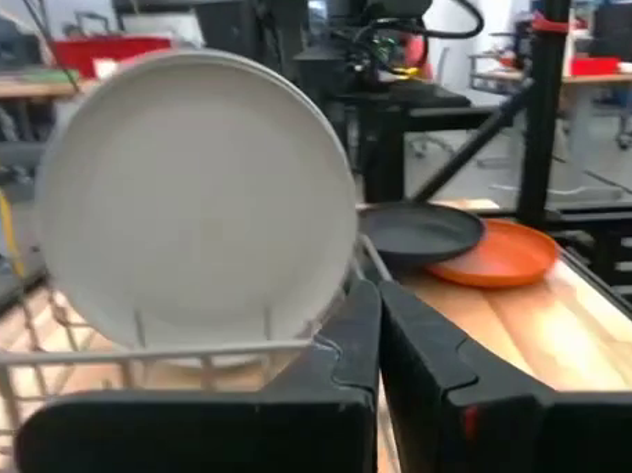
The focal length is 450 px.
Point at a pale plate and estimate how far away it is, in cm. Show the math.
Pixel: (197, 224)
Endpoints: (38, 206), (354, 190)
Apparent span = √((354 − 38)² + (206 − 190)²) = 316 px
True span ≈ 26.6 cm
Depth = focal length × true span / apparent span = 450 × 26.6 / 316 = 37.9 cm
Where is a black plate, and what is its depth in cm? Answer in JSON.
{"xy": [421, 233], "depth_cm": 63.4}
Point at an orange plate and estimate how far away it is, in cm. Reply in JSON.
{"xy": [513, 257], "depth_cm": 60.1}
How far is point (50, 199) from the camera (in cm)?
37.1
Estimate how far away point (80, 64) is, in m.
2.224
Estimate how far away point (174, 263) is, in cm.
40.2
